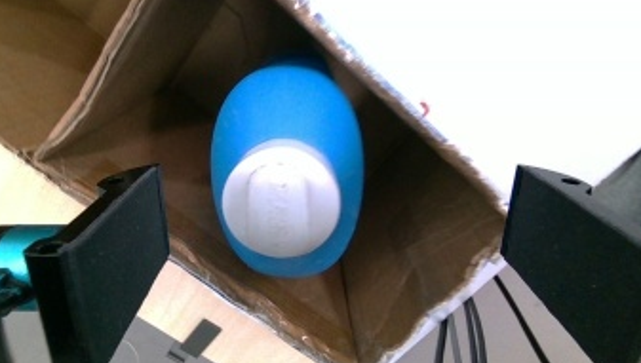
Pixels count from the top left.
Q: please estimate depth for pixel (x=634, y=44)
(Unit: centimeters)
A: 29.2 centimeters from the camera.
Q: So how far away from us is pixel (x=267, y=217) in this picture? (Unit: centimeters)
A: Looks like 11.1 centimeters.
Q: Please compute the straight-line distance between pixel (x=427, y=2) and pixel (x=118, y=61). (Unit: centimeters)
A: I'd say 21.4 centimeters.
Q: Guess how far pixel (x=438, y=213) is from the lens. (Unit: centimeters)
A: It's about 20.8 centimeters away.
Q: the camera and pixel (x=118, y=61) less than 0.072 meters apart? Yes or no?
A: no
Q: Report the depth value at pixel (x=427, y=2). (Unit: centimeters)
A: I'd estimate 27.6 centimeters.
